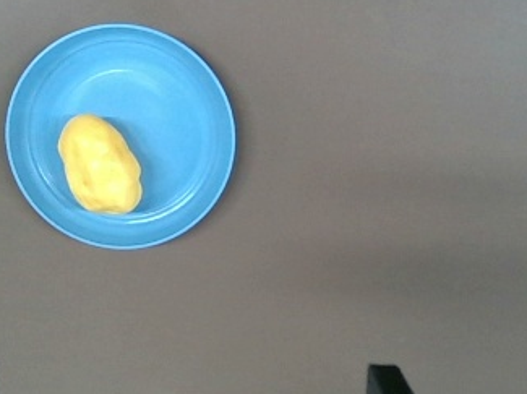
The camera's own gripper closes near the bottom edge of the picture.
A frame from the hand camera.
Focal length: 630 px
Relative to the jaws and in their own frame, the light-blue plate located at <122, 73> is 8.0 cm left, 8.1 cm up and 40.2 cm forward.
